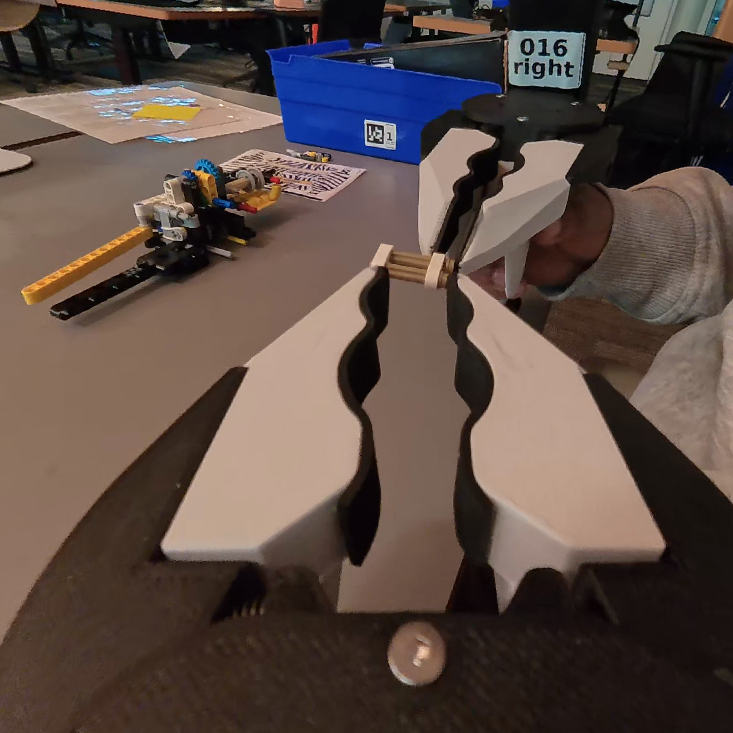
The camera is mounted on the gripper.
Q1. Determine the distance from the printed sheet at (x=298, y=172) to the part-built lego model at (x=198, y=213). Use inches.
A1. about 8.2in

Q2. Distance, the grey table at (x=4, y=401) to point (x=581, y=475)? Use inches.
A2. about 11.0in

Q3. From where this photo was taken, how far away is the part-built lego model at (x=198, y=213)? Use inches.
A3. about 14.1in

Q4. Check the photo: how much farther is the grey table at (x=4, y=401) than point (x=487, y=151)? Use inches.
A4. about 2.4in

